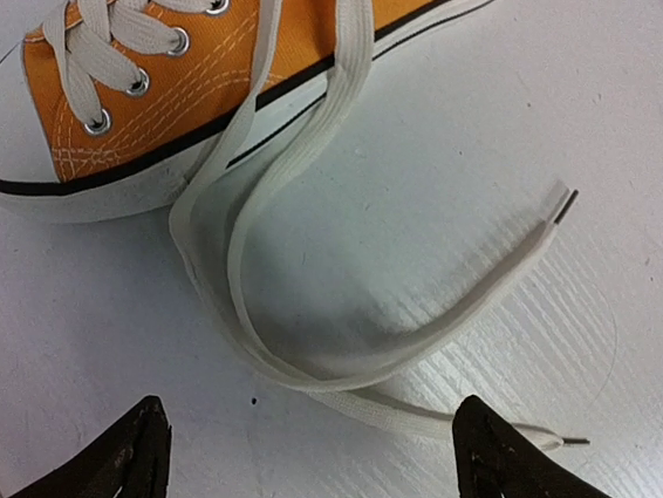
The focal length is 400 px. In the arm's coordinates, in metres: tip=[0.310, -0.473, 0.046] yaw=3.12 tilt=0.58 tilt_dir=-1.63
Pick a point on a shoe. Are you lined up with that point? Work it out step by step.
Shoe: at (163, 32)
Going straight down, the gripper lands at: (314, 377)
Offset right in the picture ≈ -0.042 m
Offset up in the picture ≈ 0.102 m
Picture right, in the arm's axes = (cos(yaw), sin(yaw)) = (cos(3.12), sin(3.12)) = (-1.000, 0.022)
Picture up, in the arm's axes = (-sin(yaw), cos(yaw)) = (-0.022, -1.000)
Move = offset right × picture right + offset up × picture up = -0.042 × (-1.000, 0.022) + 0.102 × (-0.022, -1.000) = (0.040, -0.103) m
Target = tip + move = (0.310, -0.473) + (0.040, -0.103) = (0.350, -0.576) m
Length of the move = √(0.040² + (-0.103)²) = 0.110 m
Lined up (within 0.02 m)? 0.110 ≥ 0.02, so no
